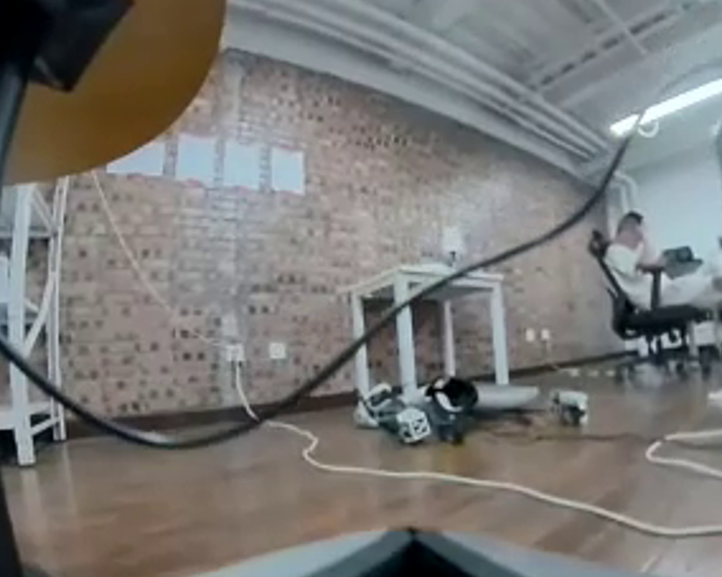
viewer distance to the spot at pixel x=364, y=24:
2.26 m.
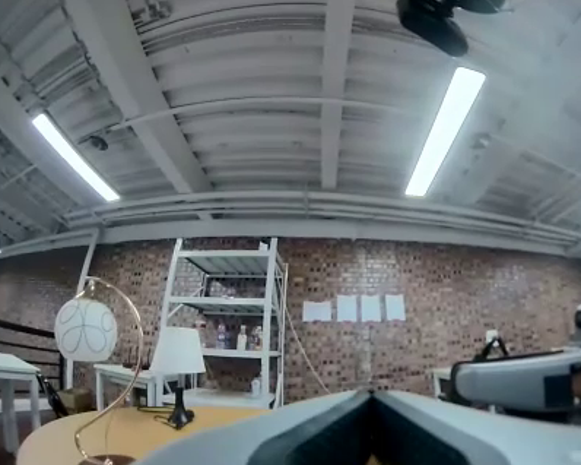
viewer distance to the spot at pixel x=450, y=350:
1.58 m.
